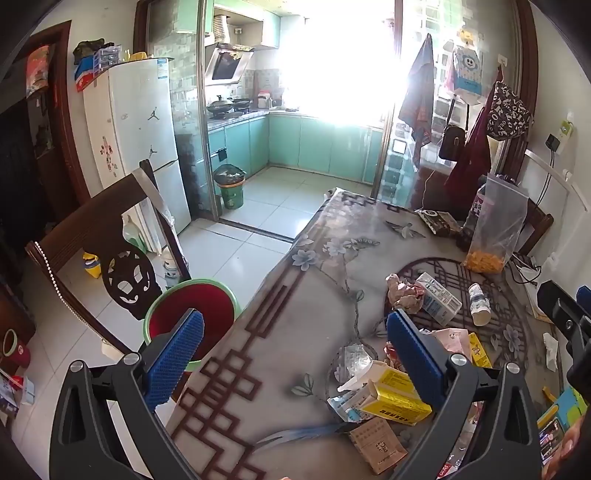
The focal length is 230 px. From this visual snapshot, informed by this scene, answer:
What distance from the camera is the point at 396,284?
1.285 ft

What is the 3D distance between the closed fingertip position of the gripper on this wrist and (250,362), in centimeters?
25.6

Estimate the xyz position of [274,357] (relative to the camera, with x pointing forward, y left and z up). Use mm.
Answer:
(337, 34, -176)

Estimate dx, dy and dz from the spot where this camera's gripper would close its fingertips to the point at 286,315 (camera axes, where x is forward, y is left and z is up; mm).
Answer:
(271, 18, -86)

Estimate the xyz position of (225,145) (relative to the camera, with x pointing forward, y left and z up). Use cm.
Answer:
(200.2, 69.8, 102.3)

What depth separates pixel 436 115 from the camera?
81.8cm

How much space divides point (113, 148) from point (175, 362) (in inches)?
63.51

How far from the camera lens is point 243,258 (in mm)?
1580

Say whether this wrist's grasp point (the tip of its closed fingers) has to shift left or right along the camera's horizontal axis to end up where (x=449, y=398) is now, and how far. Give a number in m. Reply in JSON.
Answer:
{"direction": "right", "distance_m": 0.046}

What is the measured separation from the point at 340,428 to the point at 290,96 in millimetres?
3224

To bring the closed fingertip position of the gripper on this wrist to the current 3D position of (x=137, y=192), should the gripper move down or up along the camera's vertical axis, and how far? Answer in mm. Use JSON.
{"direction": "up", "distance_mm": 186}

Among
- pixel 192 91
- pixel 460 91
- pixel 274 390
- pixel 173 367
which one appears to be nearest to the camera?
pixel 173 367

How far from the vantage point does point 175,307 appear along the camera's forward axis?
541 mm

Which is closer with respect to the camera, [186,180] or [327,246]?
[327,246]

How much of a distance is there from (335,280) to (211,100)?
2534mm

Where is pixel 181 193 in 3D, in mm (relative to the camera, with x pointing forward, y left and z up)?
(1651, 937, 451)

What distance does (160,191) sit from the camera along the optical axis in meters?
1.431

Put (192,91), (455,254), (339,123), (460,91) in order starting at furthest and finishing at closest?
(339,123), (192,91), (460,91), (455,254)

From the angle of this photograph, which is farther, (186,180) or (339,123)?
(339,123)

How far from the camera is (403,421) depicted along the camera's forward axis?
0.233 m

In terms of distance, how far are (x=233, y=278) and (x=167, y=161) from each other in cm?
100.1

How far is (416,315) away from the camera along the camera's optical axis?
0.399 m

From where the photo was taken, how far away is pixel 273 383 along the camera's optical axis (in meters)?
0.302

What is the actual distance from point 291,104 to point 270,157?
80.8 cm

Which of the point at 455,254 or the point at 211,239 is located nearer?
the point at 455,254

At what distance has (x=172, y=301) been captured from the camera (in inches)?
20.84

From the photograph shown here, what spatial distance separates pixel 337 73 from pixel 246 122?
4.569ft
